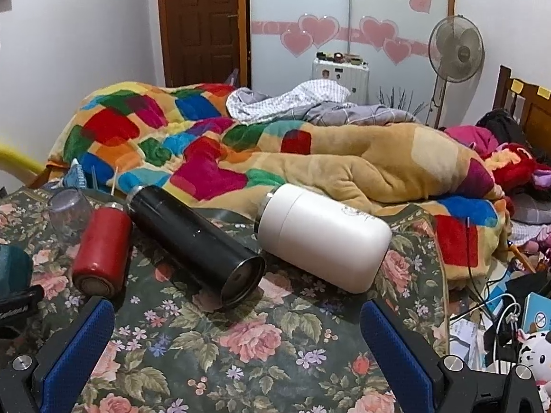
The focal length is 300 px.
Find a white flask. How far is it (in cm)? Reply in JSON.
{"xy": [322, 237], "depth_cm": 28.0}
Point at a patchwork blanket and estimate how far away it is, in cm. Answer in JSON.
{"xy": [244, 157], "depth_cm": 73.9}
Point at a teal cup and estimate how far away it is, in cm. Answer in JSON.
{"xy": [2, 269], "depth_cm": 22.9}
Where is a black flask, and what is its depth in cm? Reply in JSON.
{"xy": [196, 244], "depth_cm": 29.6}
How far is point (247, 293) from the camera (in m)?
0.31
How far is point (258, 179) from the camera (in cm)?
66.4
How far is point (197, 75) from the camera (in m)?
2.61
